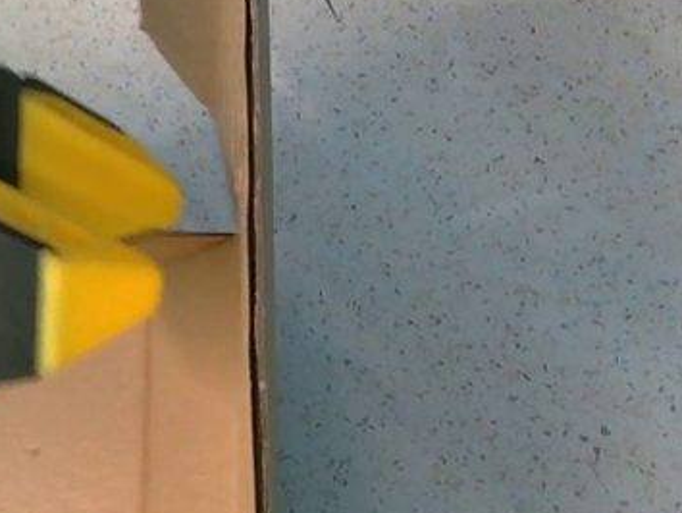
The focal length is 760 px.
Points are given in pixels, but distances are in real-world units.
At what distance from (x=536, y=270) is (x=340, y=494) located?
134mm

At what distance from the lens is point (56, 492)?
0.910ft

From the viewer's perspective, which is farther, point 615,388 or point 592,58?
point 592,58

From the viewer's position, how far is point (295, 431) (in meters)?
0.323

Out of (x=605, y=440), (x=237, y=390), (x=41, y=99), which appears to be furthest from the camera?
(x=605, y=440)

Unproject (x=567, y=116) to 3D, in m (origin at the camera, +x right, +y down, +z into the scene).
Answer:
(0.110, -0.067, 0.391)

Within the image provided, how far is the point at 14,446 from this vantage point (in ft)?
0.933

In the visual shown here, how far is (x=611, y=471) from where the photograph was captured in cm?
30.9

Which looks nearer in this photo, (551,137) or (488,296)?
(488,296)

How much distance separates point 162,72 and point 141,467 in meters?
0.235

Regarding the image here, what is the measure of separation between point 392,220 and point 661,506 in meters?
0.168

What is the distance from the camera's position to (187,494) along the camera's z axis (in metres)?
0.275

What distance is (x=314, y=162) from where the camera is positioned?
38.9cm

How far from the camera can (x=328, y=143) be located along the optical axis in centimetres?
39.3

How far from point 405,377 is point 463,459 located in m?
0.043

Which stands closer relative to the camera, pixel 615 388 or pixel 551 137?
pixel 615 388

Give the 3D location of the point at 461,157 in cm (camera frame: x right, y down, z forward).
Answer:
(5.8, -4.8, 38.4)

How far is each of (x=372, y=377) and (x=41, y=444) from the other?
5.64 inches

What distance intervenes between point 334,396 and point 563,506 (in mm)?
103

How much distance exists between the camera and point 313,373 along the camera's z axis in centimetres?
33.6

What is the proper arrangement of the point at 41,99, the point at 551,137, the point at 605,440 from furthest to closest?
the point at 551,137
the point at 605,440
the point at 41,99

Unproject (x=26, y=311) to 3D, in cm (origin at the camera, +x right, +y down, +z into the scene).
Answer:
(-7.7, 1.3, 17.8)

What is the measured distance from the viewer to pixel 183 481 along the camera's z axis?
0.278 metres
